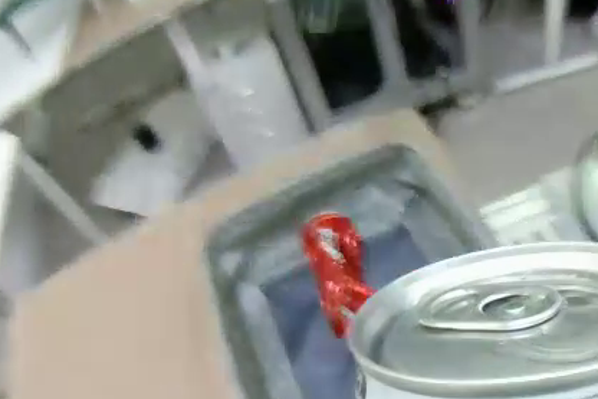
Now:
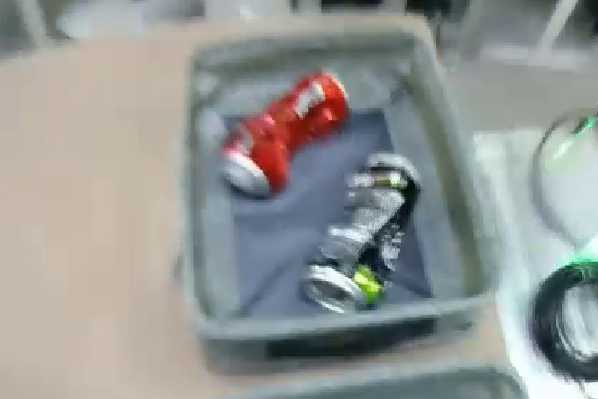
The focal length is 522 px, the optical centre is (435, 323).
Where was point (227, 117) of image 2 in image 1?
[265, 284]
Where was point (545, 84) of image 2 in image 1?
[569, 93]
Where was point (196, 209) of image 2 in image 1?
[258, 397]
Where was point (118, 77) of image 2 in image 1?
[149, 273]
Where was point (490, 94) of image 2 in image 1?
[521, 124]
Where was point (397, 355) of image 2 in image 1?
out of view
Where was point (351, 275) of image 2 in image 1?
out of view
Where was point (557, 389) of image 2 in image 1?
out of view
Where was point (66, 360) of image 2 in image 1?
out of view
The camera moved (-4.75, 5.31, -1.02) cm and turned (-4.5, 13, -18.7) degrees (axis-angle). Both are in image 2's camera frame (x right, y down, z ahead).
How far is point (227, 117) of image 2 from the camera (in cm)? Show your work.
Same point in image 1: (265, 284)
Lens distortion: too large to triangulate
Estimated depth ≈ 44.5 cm
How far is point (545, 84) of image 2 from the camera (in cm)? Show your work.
Same point in image 1: (569, 93)
Lens distortion: too large to triangulate
Estimated depth ≈ 177.4 cm
